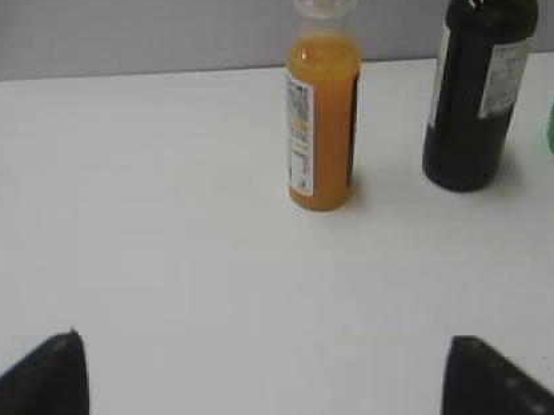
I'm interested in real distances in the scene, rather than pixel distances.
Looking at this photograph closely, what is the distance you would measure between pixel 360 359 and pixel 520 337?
0.10 meters

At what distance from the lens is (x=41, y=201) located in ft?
1.66

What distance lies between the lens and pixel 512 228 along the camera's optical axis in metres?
0.48

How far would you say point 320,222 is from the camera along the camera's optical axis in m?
0.48

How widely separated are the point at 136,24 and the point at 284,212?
26.7 cm

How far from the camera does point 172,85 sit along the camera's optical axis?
0.63 meters

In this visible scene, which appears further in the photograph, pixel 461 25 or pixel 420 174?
pixel 420 174

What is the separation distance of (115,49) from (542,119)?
403mm

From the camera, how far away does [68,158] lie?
545 millimetres

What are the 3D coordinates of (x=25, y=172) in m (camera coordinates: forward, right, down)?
(0.534, -0.207, -0.029)

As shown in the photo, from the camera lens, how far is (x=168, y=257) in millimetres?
461

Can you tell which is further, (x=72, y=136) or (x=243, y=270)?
(x=72, y=136)

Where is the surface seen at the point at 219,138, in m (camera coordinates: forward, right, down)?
(0.563, -0.050, -0.059)

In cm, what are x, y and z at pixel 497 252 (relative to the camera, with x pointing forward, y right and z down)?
(46.0, 15.2, 3.1)

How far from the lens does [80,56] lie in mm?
648

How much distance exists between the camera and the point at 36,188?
0.52 meters

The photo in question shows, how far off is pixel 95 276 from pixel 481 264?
0.27m

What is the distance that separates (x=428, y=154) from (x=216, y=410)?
9.84 inches

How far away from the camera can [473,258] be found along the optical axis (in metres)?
0.46

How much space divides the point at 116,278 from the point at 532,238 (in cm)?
29.2
